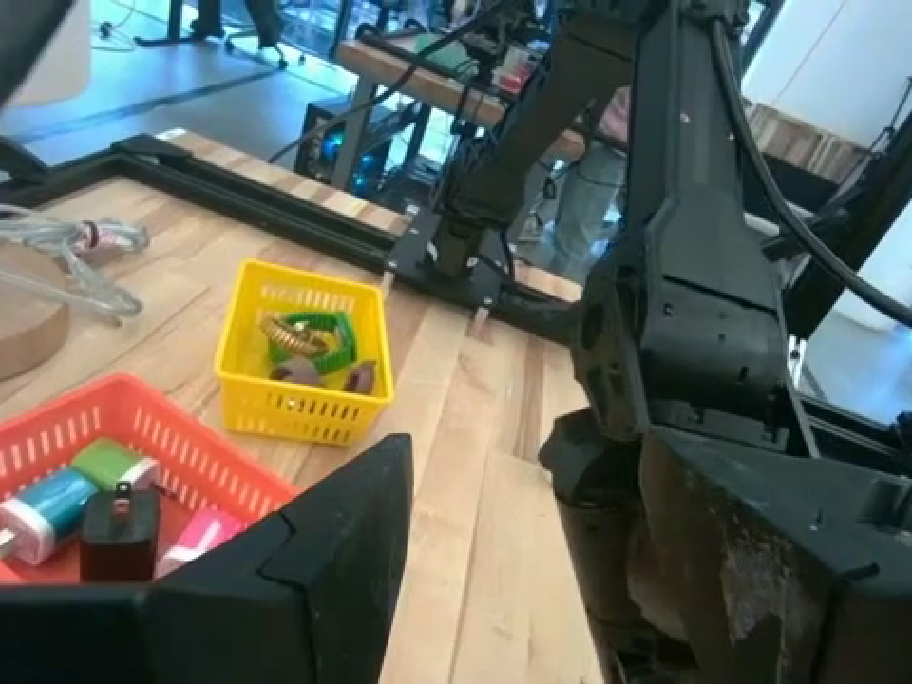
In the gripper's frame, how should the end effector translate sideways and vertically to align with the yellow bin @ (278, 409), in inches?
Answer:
5.6 to the left; 4.7 down
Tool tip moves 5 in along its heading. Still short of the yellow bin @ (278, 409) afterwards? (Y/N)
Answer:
Y
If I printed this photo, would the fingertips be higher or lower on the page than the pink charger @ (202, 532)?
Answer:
higher
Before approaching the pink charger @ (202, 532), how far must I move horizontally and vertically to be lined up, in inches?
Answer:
5.9 to the left; 5.4 down
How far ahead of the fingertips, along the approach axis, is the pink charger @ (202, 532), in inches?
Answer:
6.3
